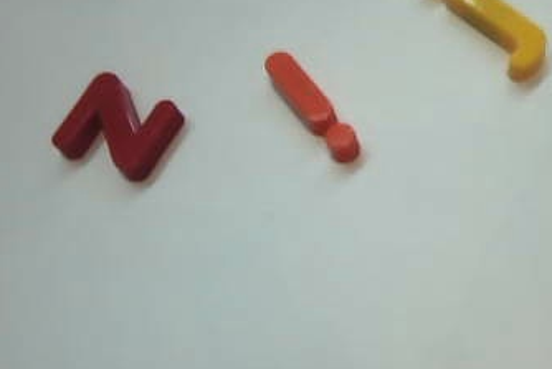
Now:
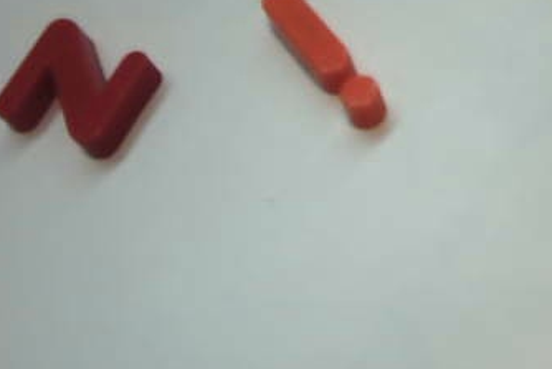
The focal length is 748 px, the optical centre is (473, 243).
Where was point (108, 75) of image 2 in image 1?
[143, 118]
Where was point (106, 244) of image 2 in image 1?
[140, 247]
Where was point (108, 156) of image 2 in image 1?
[141, 180]
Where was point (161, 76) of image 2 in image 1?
[184, 119]
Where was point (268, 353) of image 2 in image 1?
[266, 331]
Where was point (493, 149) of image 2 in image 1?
[440, 181]
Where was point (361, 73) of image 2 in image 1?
[341, 121]
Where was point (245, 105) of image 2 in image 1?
[250, 143]
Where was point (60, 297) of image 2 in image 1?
[103, 287]
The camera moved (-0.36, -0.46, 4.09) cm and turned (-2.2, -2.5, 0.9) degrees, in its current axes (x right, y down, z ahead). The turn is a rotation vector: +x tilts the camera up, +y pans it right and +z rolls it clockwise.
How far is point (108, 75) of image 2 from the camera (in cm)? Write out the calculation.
In image 1: (143, 118)
Lens distortion: small
Without the rotation = (143, 118) rotated by (2.2, 2.5, -0.9) degrees = (177, 96)
Disparity in x = 177 − 108 = 69 px
Pixels from centre = 177 − 473 = -296 px
Depth = (focal length × move right − pixels from centre × move ahead) ÷ disparity = (748 × (-0.36) − (-296) × 4.09) ÷ 69 = (-269.28 − (-1210.64)) ÷ 69 = 941.36 ÷ 69 = 13.6 cm
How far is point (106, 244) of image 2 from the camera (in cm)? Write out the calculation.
In image 1: (140, 247)
Lens distortion: small
Without the rotation = (140, 247) rotated by (2.2, 2.5, -0.9) degrees = (178, 223)
Disparity in x = 178 − 106 = 72 px
Pixels from centre = 178 − 473 = -295 px
Depth = (focal length × move right − pixels from centre × move ahead) ÷ disparity = (748 × (-0.36) − (-295) × 4.09) ÷ 72 = (-269.28 − (-1206.55)) ÷ 72 = 937.27 ÷ 72 = 13.0 cm
